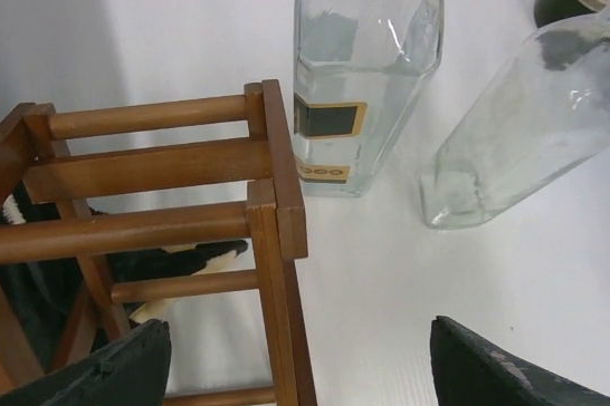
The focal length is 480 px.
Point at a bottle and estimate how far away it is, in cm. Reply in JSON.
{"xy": [368, 41], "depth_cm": 20.4}
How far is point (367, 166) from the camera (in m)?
0.32
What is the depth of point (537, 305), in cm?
38.7
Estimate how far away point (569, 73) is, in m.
0.20
